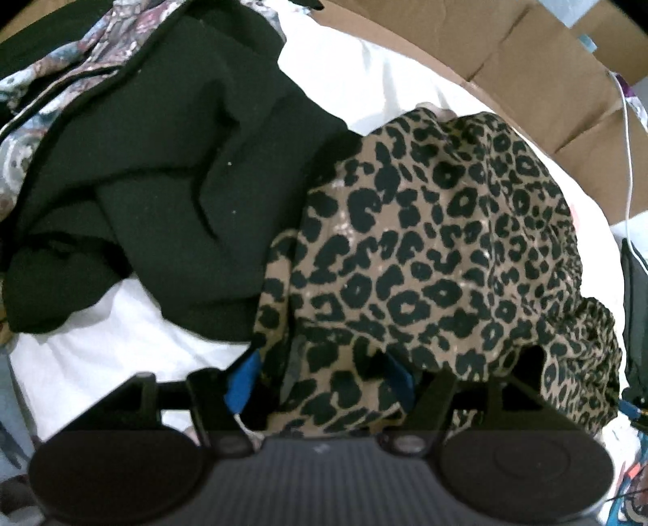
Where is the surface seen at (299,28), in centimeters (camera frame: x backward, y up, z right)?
(-26.5, 31.4, -2.6)

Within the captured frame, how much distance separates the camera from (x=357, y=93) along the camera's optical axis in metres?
0.255

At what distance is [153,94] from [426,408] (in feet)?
0.554

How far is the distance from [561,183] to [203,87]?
0.529 m

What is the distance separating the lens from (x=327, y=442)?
0.061 m

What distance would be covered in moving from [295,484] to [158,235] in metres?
0.127

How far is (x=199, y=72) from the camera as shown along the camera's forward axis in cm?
11.4

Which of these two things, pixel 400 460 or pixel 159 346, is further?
pixel 159 346

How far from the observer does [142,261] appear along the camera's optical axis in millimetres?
130

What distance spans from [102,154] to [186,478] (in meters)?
0.131

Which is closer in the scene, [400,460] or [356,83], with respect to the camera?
[400,460]

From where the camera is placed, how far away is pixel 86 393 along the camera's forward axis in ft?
0.427

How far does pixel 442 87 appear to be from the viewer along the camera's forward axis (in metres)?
0.304

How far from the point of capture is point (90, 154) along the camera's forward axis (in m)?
0.094

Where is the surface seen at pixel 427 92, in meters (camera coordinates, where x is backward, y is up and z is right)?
(-0.288, 0.231, 0.128)

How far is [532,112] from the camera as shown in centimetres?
37.0

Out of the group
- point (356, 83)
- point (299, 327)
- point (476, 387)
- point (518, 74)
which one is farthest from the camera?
point (518, 74)
